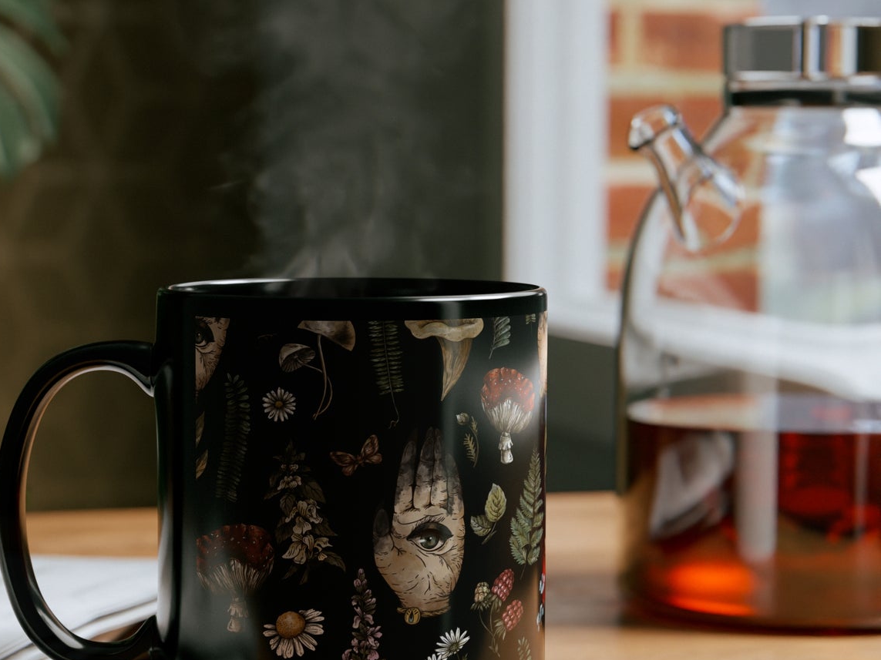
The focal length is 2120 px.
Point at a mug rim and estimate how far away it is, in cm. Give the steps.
Location: (359, 290)
Edges: (158, 290), (546, 294)
Span in the image = √((546 − 158)² + (294 − 290)²) = 388 px
Physical span ≈ 8.5 cm
Depth = focal length × physical span ÷ span in the image = 2120 × 8.5 ÷ 388 = 46.4 cm
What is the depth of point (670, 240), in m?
0.578
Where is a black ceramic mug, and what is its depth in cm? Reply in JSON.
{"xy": [330, 528], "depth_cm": 41.5}
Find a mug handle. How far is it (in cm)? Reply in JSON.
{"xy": [15, 512], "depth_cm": 44.1}
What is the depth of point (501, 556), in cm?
42.6
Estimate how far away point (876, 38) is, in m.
0.547
